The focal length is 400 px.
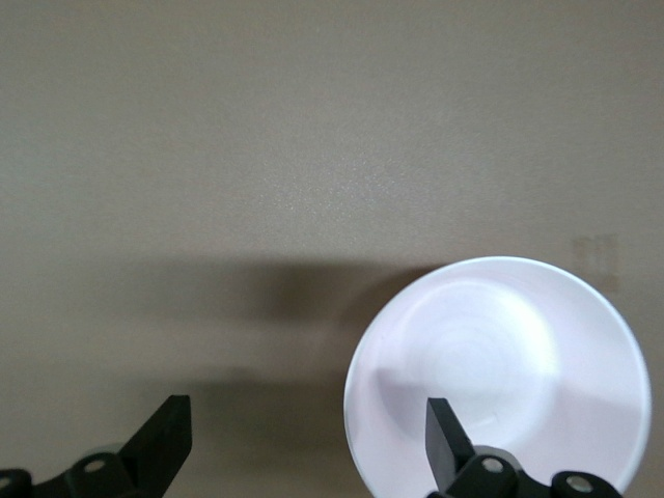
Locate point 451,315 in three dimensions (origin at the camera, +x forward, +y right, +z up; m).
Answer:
(0.201, 0.058, -0.031)

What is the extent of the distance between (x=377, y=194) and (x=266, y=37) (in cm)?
9.4

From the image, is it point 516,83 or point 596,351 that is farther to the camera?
point 516,83

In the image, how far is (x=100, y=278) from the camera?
0.204 meters

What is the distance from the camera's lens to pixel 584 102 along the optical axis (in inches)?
7.74

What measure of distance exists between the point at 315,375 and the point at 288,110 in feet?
0.440

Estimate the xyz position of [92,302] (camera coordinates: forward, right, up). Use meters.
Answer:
(0.205, -0.125, -0.025)

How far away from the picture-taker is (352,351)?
206mm

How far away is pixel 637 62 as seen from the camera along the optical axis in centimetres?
19.5

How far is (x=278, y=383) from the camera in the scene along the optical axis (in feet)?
0.680

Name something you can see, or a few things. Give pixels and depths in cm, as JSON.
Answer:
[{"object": "pink bowl", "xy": [498, 364], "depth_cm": 20.3}]

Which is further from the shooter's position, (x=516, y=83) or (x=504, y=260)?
(x=516, y=83)

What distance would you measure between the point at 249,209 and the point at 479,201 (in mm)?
115

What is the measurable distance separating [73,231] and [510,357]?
0.758 ft

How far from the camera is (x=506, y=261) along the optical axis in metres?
0.169

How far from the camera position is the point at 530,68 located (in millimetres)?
196

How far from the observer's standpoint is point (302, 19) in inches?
7.69
